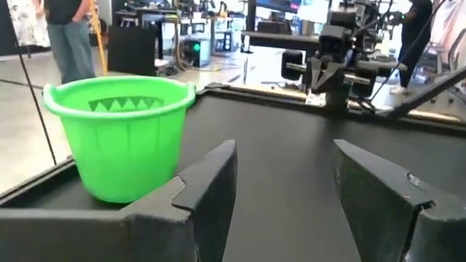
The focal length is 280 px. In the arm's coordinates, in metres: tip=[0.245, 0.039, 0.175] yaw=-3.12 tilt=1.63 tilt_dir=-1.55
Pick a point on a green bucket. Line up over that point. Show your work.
Green bucket: pixel (118, 137)
Where the gripper would land: below the picture
Error right in the picture ≈ -0.156 m
Error up in the picture ≈ 0.177 m
Picture right, in the arm's axes = (cos(yaw), sin(yaw)) = (cos(-3.12), sin(-3.12)) = (-1.000, -0.022)
Picture up, in the arm's axes = (-sin(yaw), cos(yaw)) = (0.022, -1.000)
Move = error right · picture right + error up · picture up = -0.156 · (-1.000, -0.022) + 0.177 · (0.022, -1.000) = (0.160, -0.174) m
Target = tip + move = (0.245, 0.039) + (0.160, -0.174) = (0.405, -0.135) m
Distance to move = √(0.160² + (-0.174)²) = 0.236 m
Already lined up (within 0.02 m)? 0.236 ≥ 0.02, so no
